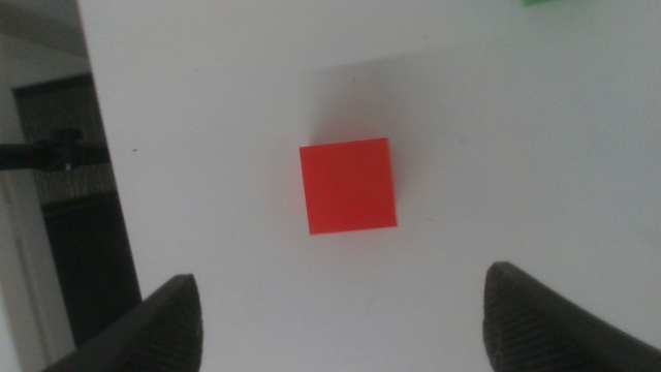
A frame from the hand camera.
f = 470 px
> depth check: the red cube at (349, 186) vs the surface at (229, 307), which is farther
The surface at (229, 307).
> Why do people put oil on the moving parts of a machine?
Oil reduces friction, so the parts move smoothly and wear out more slowly.
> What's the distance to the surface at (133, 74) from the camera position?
31.4 centimetres.
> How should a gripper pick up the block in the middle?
Line the fingers up with two opposite flat sides and squeeze gently before lifting.
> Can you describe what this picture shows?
A red block sits on a pale flat surface between two dark gripper fingers, with a bit of something green at the top edge and dark equipment off to the left.
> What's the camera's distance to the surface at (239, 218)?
31.2 centimetres.
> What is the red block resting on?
A pale, flat surface
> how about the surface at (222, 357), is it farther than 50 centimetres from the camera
No.
